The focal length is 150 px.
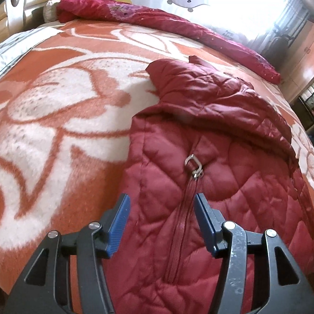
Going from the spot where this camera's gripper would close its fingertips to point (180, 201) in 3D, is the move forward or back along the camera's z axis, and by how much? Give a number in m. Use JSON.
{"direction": "forward", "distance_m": 0.029}

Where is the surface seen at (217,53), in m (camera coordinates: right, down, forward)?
(0.357, -0.631, 0.691)

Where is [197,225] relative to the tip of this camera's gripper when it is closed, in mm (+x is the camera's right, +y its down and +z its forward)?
(39, 38, 14)

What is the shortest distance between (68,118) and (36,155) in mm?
83

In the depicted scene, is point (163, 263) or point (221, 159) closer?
point (163, 263)

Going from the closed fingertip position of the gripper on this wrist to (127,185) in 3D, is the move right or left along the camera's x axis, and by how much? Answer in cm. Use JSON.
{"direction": "left", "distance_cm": 3.4}

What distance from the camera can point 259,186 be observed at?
0.20 meters

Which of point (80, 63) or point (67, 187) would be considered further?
point (80, 63)

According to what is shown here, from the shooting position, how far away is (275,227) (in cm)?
16.5

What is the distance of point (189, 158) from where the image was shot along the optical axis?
0.18 m

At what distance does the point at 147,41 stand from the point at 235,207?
0.65 metres

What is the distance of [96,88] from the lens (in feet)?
0.88

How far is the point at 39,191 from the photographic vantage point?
142 mm

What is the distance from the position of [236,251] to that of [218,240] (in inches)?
0.58

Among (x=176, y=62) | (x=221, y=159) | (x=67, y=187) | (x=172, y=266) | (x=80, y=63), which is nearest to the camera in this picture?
(x=172, y=266)

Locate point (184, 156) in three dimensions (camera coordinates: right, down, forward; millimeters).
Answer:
(35, -1, 186)

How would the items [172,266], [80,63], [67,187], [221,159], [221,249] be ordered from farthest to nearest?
[80,63] → [221,159] → [67,187] → [172,266] → [221,249]

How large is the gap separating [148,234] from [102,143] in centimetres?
14.1

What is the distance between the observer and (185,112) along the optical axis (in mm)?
209

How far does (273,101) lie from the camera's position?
59.8cm

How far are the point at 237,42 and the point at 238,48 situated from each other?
0.19 meters

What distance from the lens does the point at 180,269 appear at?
0.368 ft

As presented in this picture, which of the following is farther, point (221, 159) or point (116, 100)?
point (116, 100)

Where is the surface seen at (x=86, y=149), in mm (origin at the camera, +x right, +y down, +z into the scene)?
(-100, -10, 193)

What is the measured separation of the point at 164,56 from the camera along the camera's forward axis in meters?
0.43

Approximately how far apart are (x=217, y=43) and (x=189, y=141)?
37.44 inches

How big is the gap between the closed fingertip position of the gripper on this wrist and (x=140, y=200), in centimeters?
2.3
